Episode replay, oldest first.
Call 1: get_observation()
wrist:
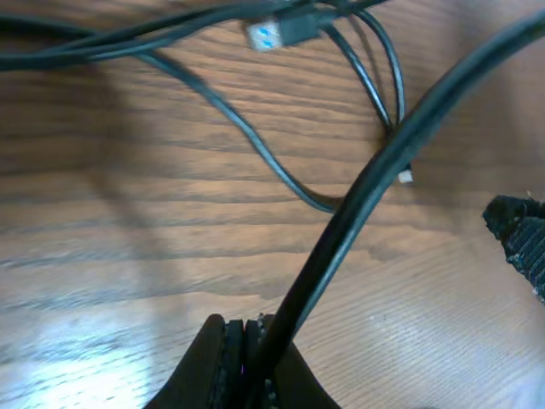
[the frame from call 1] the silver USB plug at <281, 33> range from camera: 0.160 metres.
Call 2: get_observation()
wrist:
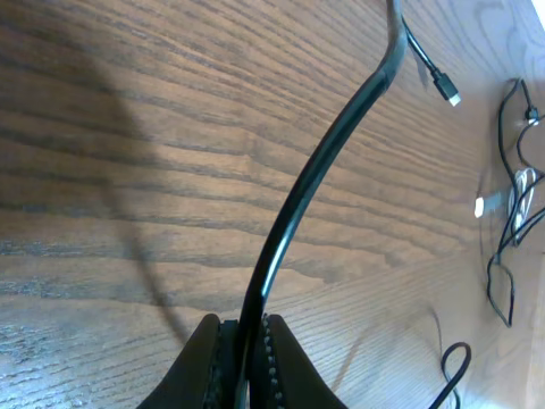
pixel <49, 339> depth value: 0.109 metres.
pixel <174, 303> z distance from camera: 0.143 metres.
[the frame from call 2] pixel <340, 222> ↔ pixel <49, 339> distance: 0.166 metres.
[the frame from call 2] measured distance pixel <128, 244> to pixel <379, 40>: 0.208 metres.
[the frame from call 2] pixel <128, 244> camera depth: 0.126 metres.
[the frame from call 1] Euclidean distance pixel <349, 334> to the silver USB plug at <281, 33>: 0.167 metres.
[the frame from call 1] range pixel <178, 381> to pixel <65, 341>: 0.088 metres.
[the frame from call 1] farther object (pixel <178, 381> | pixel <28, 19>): Pixel <28, 19>.
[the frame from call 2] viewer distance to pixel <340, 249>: 0.232 metres.
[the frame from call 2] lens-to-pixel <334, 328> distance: 0.237 metres.
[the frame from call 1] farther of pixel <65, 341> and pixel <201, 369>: Pixel <65, 341>.
